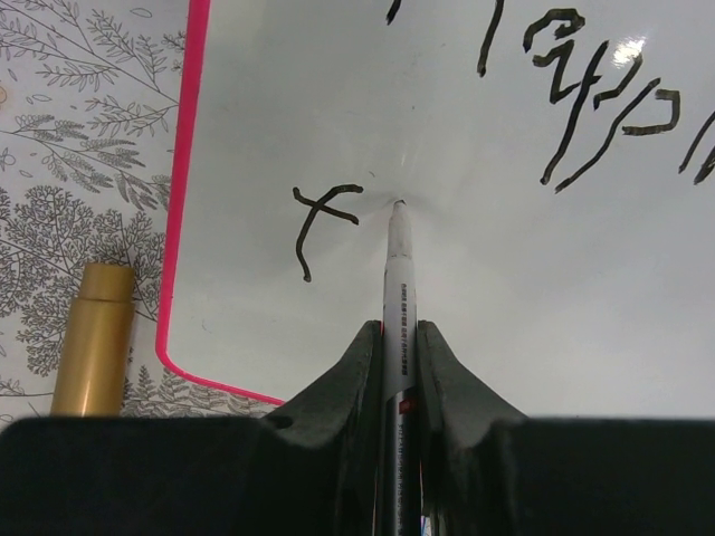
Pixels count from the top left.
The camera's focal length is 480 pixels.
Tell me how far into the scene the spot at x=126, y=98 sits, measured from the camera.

0.301 meters

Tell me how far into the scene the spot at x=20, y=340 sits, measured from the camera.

0.290 meters

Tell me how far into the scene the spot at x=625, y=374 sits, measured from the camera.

0.235 meters

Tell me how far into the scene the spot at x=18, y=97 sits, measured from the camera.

0.291 meters

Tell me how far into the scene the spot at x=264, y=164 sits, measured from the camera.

0.180 meters

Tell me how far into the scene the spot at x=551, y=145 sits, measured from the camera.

0.158 meters

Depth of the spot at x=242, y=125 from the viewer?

0.171 meters

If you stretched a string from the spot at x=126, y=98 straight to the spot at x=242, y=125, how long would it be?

0.170 meters

